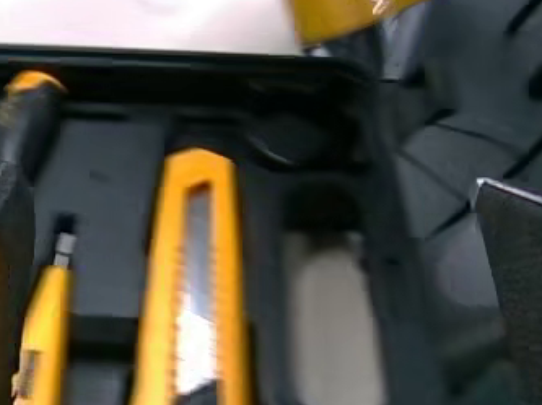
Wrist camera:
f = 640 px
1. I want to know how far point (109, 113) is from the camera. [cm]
24.5
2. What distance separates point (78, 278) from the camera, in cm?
18.7
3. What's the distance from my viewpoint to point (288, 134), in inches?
9.4
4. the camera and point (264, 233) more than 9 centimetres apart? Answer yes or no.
yes
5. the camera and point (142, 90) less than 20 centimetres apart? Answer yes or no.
no
